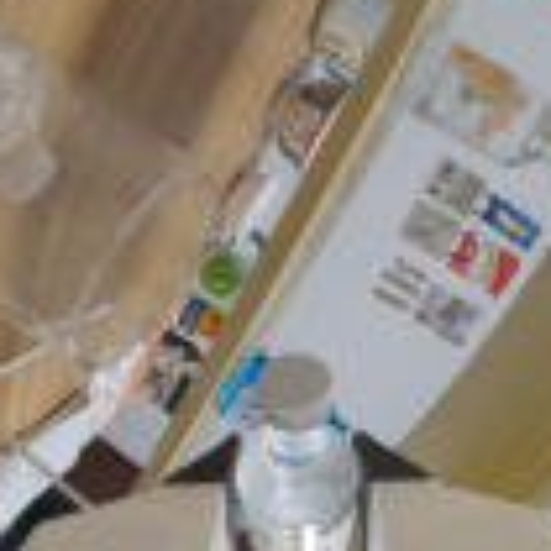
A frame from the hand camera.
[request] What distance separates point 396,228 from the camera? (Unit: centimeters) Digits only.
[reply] 195.9
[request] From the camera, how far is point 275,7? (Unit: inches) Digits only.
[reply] 15.4
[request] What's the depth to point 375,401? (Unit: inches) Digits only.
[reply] 88.4
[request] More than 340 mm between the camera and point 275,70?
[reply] yep
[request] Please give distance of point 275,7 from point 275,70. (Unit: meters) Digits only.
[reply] 0.110
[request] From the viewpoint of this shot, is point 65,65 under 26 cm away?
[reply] yep
